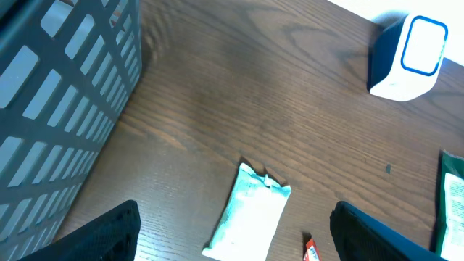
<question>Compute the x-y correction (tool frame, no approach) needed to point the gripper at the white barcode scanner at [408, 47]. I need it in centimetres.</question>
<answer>right by 27.5; up by 2.9</answer>
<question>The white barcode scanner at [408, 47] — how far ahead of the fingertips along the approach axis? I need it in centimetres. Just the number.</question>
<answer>31.8</answer>
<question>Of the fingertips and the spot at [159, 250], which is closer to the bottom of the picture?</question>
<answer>the spot at [159, 250]</answer>
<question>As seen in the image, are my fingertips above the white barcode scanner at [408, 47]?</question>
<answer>no</answer>
